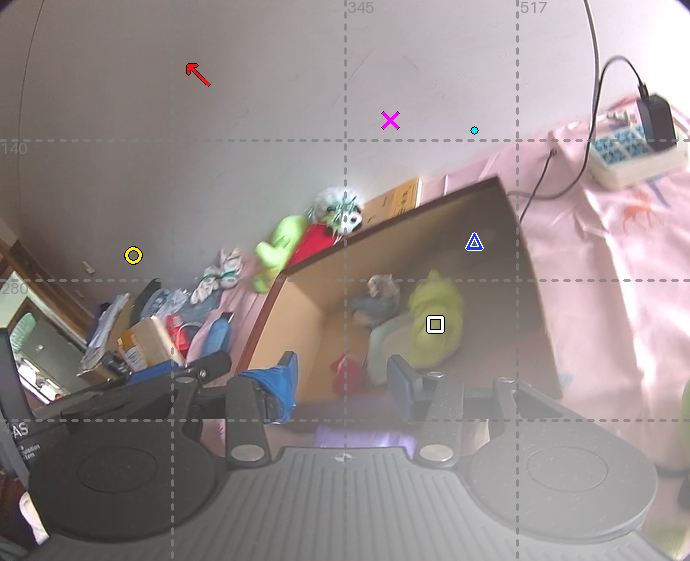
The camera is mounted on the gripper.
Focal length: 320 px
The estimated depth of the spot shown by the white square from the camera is 28.4 cm.
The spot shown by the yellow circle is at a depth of 107.1 cm.
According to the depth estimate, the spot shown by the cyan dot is 50.5 cm from the camera.
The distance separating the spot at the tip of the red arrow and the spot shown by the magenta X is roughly 45.0 cm.
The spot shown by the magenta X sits 53.6 cm from the camera.
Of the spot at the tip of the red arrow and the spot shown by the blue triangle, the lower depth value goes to the spot shown by the blue triangle.
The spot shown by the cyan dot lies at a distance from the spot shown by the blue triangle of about 28.8 cm.
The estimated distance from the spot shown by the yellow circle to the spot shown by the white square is 122.9 cm.
